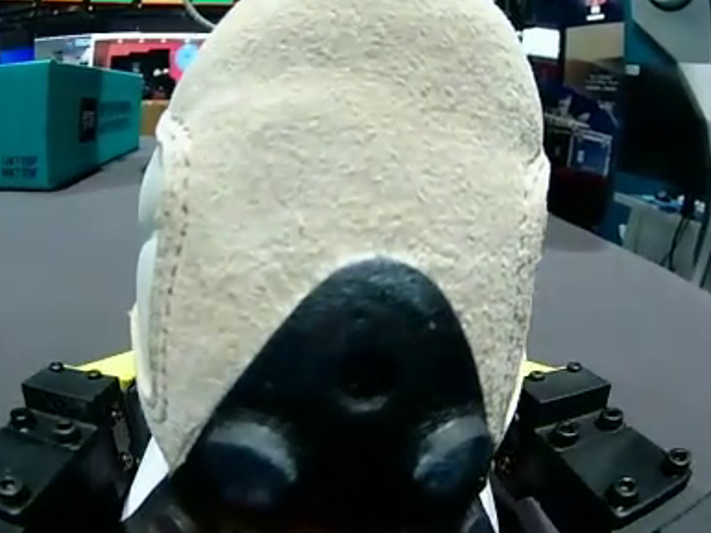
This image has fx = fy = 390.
> The spot at (569, 141) is how far from the camera in mm?
The distance between the lens and the spot at (569, 141) is 4017 millimetres.
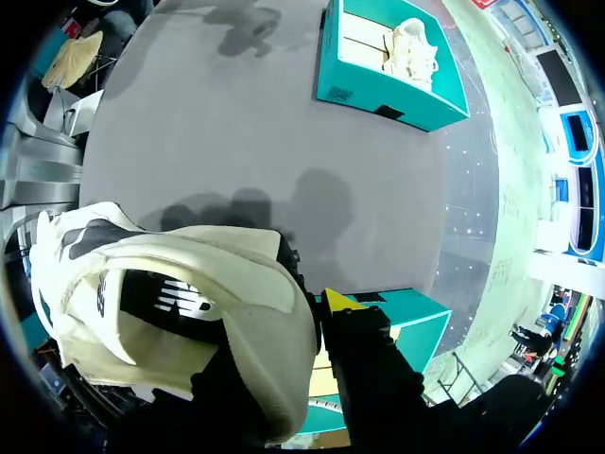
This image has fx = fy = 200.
> The spot at (371, 285) is how far from the camera in mm?
The distance between the lens and the spot at (371, 285) is 404 millimetres.
